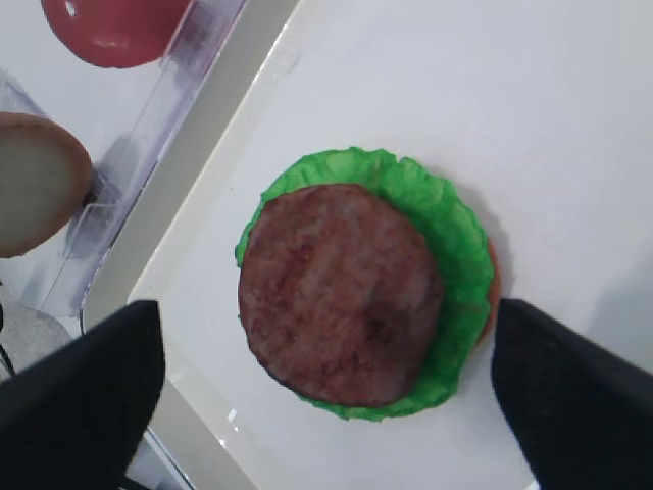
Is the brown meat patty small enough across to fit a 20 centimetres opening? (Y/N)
Y

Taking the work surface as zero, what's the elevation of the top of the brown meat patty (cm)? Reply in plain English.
It reaches 4.9 centimetres.

